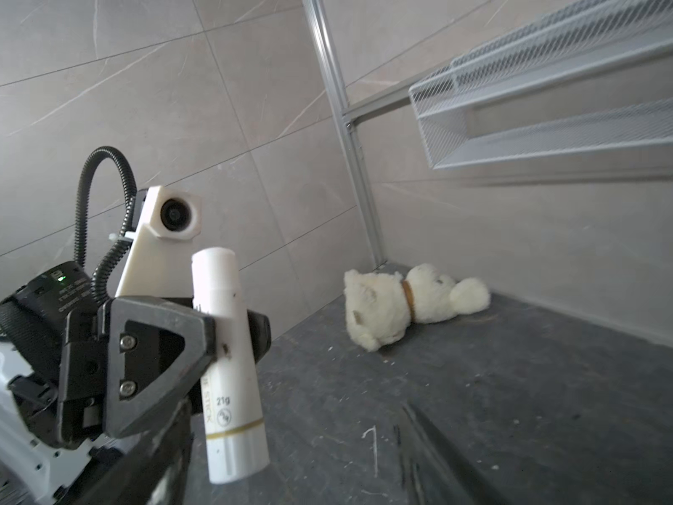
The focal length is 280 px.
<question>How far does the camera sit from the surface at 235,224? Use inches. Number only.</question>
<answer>27.7</answer>
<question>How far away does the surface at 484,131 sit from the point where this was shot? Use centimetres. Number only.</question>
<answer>55.1</answer>
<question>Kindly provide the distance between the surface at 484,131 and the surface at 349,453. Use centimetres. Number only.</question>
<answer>55.3</answer>
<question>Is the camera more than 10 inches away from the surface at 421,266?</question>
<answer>yes</answer>
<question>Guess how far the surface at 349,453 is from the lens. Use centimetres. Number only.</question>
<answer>42.3</answer>
